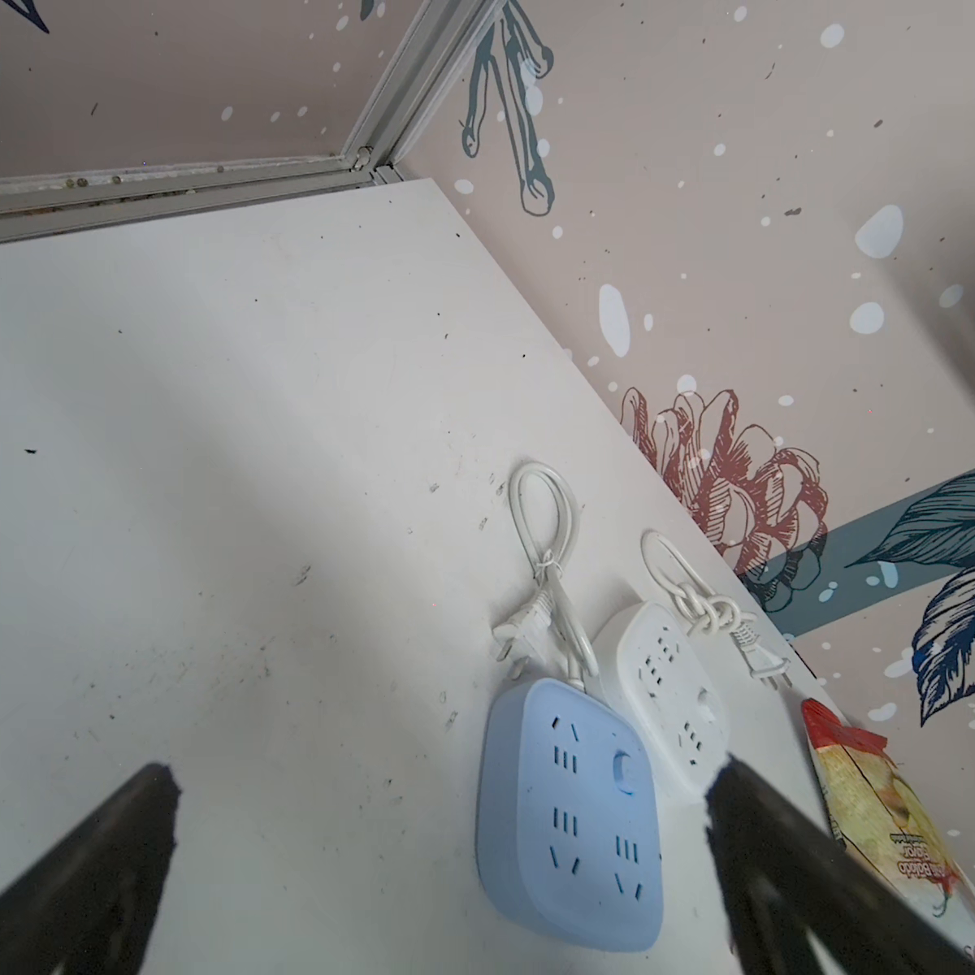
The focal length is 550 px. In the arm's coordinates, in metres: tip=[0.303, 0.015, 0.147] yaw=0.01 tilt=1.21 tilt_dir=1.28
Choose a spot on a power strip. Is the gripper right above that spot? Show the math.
Power strip: at (565, 821)
Going straight down, the gripper lands at: (173, 851)
Gap right in the picture: about 0.158 m
Gap up in the picture: about 0.014 m
Picture right, in the arm's axes = (cos(yaw), sin(yaw)) = (cos(0.01), sin(0.01)) = (1.000, 0.010)
Picture up, in the arm's axes = (-sin(yaw), cos(yaw)) = (-0.010, 1.000)
Move = gap right * picture right + gap up * picture up = 0.158 * (1.000, 0.010) + 0.014 * (-0.010, 1.000) = (0.158, 0.016) m
New position = tip + move = (0.303, 0.015) + (0.158, 0.016) = (0.461, 0.031) m
Length of the move = sqrt(0.158^2 + 0.016^2) = 0.159 m
Lined up (within 0.02 m)? 0.159 >= 0.02, so no
